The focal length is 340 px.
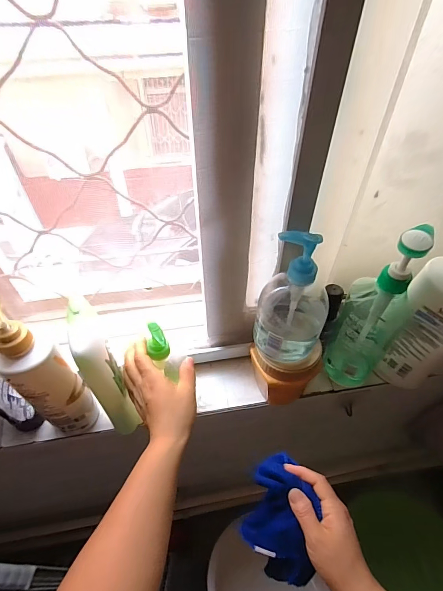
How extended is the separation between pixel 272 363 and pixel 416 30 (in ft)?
1.096

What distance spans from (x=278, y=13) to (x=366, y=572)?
48.0cm

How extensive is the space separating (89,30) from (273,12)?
0.339 metres

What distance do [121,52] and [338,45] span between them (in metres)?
0.372

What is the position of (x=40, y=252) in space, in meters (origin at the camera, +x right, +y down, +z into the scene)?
(-0.370, -0.072, 0.751)

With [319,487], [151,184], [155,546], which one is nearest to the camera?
[155,546]

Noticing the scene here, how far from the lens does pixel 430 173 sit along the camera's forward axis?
418mm

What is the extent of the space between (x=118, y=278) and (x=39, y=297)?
0.493 feet

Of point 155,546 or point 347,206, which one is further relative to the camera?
point 347,206

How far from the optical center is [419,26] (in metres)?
0.322

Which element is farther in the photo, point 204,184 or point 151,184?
point 151,184

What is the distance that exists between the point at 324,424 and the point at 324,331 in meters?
0.357

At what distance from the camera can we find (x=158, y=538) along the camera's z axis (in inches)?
11.14

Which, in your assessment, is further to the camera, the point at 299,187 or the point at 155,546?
the point at 299,187

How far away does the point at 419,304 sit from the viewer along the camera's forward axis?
17.19 inches

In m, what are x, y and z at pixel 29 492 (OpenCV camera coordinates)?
(-0.425, 0.444, 0.694)

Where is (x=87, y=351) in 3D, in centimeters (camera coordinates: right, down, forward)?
(-13.3, 6.2, 34.3)

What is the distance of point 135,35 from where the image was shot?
551mm

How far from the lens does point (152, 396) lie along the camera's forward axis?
378mm

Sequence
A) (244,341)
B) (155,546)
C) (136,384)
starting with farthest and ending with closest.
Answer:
1. (244,341)
2. (136,384)
3. (155,546)

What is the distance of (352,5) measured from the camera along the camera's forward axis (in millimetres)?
277

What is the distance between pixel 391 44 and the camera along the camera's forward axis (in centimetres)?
33.2

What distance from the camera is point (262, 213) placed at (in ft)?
1.369
